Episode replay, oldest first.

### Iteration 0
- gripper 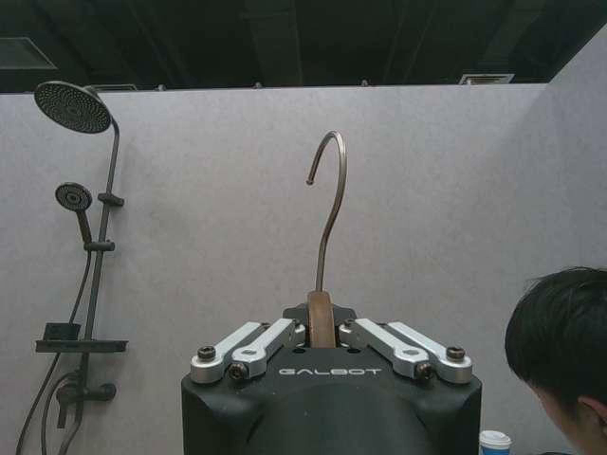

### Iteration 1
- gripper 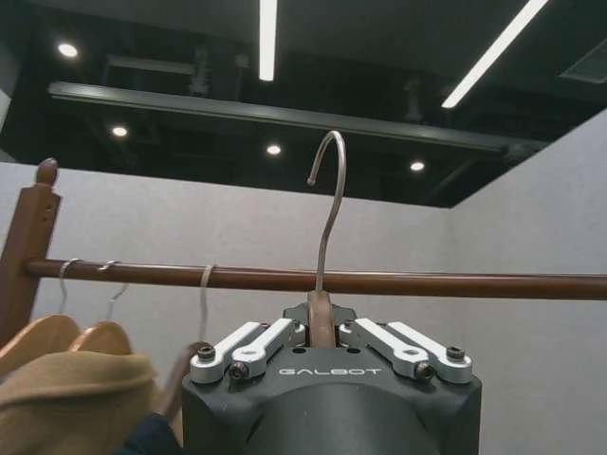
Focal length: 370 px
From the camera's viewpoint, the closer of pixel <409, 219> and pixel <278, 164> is pixel <409, 219>.
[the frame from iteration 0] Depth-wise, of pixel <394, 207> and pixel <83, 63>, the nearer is pixel <394, 207>.
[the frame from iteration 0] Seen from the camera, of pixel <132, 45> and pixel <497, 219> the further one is pixel <132, 45>.
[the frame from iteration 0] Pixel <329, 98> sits 1.6m from the camera.
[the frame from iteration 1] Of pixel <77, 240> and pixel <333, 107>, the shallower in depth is pixel <77, 240>.
